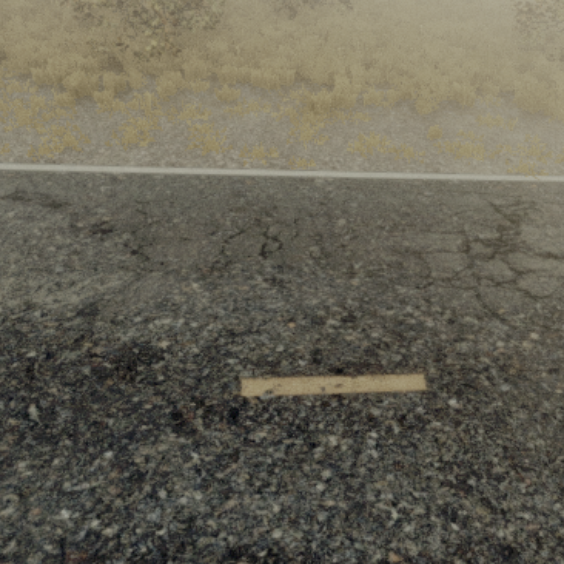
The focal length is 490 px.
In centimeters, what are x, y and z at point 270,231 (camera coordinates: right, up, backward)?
(-13, 68, -644)

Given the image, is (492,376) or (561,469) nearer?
(561,469)

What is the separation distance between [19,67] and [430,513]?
10.3 meters

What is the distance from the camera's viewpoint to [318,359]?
512cm

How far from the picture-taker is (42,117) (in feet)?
28.0

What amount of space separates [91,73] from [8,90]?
1480 millimetres

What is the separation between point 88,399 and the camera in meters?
4.88

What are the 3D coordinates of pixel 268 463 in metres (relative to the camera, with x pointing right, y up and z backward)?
(-0.07, -1.46, -4.48)

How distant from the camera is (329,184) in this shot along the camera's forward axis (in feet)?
23.7

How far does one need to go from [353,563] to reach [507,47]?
11423 millimetres

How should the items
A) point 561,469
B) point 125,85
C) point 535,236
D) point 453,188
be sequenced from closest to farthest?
point 561,469 → point 535,236 → point 453,188 → point 125,85

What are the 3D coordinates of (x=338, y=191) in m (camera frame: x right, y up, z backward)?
(0.84, 1.34, -7.09)

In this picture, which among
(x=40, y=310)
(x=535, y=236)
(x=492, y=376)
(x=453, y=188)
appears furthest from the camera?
(x=453, y=188)

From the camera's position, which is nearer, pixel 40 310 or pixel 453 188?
pixel 40 310

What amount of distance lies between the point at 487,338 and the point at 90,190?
5.48m

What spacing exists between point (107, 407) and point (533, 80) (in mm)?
9934

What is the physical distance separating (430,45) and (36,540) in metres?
10.7

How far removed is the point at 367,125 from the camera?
8752 mm

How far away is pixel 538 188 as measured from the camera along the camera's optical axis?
722cm

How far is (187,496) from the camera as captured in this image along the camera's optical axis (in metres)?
4.34

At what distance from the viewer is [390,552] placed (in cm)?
404

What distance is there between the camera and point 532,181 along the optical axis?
738cm
